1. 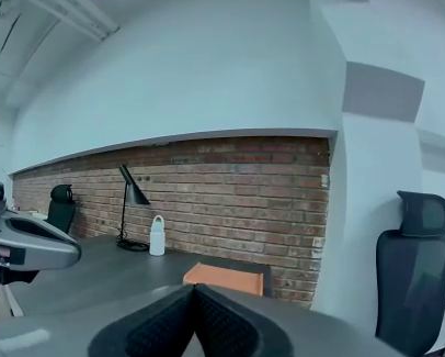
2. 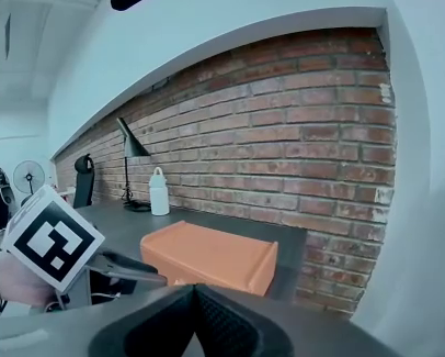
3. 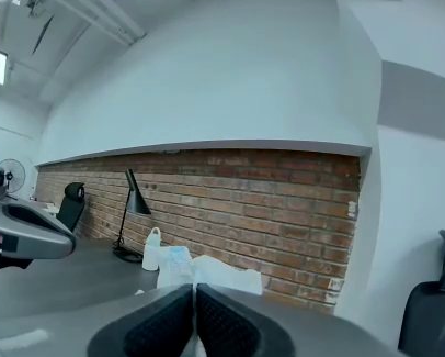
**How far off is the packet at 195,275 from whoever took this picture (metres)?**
0.106 m

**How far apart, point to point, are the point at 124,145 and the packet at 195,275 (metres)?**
1.194 m

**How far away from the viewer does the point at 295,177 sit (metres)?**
0.746 m

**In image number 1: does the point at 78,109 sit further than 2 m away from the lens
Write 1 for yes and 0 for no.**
0

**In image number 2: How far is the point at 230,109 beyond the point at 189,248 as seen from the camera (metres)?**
0.377 m

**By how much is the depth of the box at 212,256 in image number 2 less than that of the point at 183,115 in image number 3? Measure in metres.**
0.617 m

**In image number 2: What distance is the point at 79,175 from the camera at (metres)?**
1.348 m

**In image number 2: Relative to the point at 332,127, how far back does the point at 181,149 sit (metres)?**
0.319 m

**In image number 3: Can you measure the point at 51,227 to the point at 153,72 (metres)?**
1.377 m

